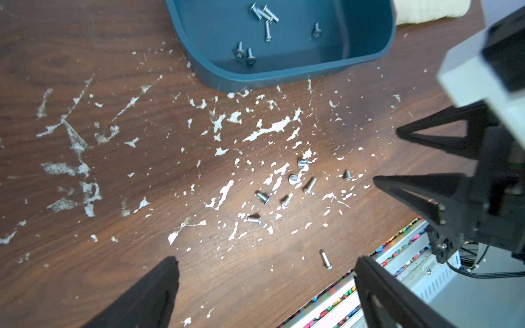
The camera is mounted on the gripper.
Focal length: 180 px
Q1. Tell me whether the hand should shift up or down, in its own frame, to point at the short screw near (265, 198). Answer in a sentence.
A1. To aim directly at the short screw near (265, 198), the end effector must shift, in its own frame, down.

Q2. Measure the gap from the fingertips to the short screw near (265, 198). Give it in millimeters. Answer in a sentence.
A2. The gap between the jaw tips and the short screw near (265, 198) is about 125 mm.

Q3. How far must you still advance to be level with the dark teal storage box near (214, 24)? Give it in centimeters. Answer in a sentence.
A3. The dark teal storage box near (214, 24) lies ahead of the gripper tips, along the gripper axis, by 18.4 cm.

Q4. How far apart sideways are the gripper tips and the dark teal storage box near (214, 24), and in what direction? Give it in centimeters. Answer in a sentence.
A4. To line the gripper up with the dark teal storage box near (214, 24), it needs to move 5.6 cm left.

